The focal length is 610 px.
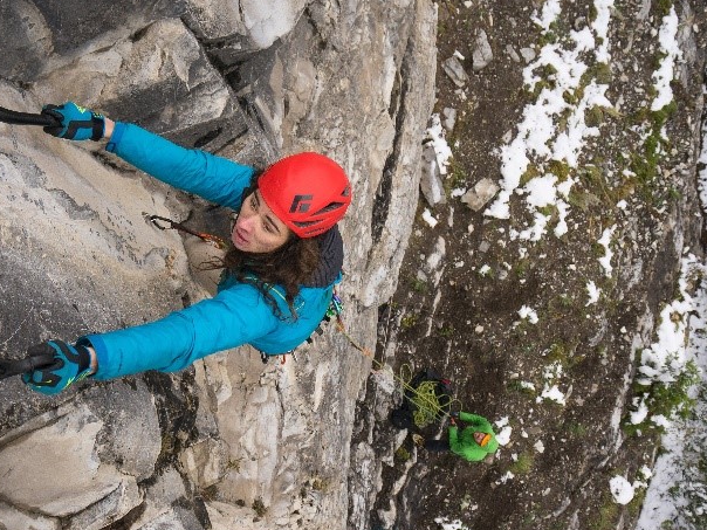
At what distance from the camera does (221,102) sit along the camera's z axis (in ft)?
14.9

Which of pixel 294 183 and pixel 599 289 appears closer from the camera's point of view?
pixel 294 183

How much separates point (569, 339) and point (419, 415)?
2.16 metres

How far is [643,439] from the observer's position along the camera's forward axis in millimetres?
8980

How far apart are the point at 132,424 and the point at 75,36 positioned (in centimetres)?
257

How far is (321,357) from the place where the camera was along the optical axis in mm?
6172

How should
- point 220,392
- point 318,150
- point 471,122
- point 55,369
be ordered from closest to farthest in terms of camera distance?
point 55,369
point 220,392
point 318,150
point 471,122

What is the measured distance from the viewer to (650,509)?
9.21 meters

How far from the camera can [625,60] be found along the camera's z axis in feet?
27.6

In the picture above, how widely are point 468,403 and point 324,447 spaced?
6.42ft

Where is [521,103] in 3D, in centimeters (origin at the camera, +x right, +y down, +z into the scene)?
(195, -192, 763)

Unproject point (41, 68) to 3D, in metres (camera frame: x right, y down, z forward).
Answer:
(-2.10, -1.33, 3.89)

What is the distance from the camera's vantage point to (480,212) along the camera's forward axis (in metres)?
7.55

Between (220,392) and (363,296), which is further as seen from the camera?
(363,296)

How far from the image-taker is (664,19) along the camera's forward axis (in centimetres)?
882

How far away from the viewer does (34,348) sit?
269 cm

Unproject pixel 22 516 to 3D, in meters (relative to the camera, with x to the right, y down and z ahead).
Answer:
(-1.89, 1.44, 3.28)

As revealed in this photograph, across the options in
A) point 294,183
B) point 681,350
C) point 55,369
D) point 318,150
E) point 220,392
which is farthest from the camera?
point 681,350

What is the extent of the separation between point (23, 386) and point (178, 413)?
1305mm

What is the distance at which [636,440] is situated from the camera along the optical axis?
29.2 feet

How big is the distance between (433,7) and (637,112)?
3255 mm

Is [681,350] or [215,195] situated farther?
[681,350]

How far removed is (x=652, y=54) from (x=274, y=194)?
7.19 meters
